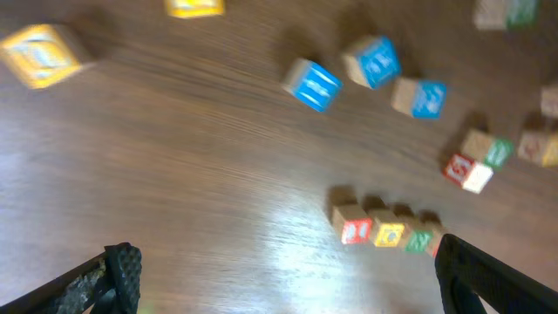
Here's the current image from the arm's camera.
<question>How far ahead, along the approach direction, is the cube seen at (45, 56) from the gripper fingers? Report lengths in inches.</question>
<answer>It's 4.7 in.</answer>
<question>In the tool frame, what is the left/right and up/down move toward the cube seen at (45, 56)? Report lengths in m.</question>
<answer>Shift 0.149 m left and 0.051 m up.</answer>
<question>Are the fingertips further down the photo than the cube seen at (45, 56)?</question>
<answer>Yes.</answer>
